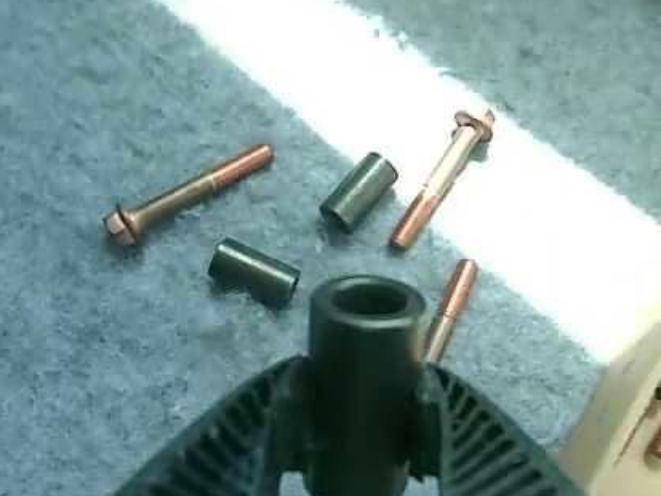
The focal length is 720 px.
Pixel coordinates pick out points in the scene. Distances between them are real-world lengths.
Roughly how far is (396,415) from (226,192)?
20.9 cm

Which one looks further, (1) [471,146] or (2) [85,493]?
(1) [471,146]

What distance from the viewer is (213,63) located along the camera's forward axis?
1.087 feet

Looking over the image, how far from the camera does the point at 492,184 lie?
32.1 centimetres

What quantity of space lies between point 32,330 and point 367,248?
136 mm

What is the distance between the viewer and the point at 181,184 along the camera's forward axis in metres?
0.306

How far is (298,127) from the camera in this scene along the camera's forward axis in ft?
1.064

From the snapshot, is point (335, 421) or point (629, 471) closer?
point (335, 421)

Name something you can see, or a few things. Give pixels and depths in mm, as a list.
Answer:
- sleeve (356, 324): 114 mm
- bolt (447, 312): 295 mm

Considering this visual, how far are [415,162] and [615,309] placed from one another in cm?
11.0

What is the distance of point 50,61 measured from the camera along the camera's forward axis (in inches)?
12.92

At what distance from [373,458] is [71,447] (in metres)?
0.197

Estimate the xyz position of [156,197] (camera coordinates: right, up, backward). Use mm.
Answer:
(-71, 21, -303)

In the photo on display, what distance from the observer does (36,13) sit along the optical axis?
0.334 meters

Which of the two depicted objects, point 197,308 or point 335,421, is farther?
point 197,308

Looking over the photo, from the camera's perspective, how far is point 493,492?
9.3cm

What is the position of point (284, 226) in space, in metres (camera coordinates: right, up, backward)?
(-0.020, 0.009, -0.311)

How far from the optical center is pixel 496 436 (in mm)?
107
